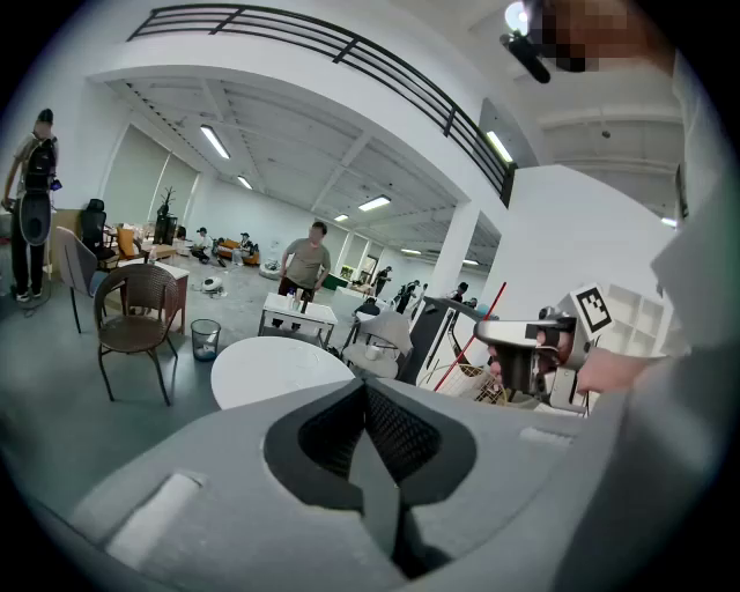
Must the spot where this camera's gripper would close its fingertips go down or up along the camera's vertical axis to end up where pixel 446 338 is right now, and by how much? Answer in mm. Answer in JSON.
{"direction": "down", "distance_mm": 314}

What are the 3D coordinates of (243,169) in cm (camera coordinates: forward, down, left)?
(366.0, -355.2, 349.6)

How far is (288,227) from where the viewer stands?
5.578 metres

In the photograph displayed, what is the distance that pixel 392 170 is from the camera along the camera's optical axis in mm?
2427

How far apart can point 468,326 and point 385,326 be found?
0.709 metres

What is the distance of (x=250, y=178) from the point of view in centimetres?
411.8

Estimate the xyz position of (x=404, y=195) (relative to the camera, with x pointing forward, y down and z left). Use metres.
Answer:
(3.169, -1.979, -0.742)

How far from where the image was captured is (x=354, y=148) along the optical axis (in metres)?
1.876

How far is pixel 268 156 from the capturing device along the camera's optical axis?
2903 millimetres

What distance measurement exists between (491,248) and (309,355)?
15.172 ft

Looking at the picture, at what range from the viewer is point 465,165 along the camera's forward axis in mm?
1775

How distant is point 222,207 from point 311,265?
5222 millimetres

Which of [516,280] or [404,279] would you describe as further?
[404,279]

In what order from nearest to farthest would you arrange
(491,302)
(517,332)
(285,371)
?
(517,332)
(285,371)
(491,302)

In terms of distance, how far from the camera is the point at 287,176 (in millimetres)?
3771

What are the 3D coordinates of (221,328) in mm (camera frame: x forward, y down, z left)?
(1927, 467, 1968)

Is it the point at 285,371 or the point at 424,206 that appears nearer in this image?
the point at 285,371

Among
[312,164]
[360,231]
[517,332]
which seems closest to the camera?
[517,332]

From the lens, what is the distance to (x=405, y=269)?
5678 mm

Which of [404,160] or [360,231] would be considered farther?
[360,231]

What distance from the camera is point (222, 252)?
474.9 cm

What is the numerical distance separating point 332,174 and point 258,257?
4.077 metres

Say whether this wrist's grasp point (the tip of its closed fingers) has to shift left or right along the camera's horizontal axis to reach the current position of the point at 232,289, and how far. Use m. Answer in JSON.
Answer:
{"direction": "left", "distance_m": 2.882}

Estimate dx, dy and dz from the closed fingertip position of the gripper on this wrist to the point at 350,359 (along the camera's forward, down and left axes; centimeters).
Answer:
(111.1, 41.8, 12.5)

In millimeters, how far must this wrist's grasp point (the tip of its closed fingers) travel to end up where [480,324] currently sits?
171

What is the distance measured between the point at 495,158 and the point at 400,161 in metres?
1.861

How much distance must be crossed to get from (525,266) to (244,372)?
3.115 m
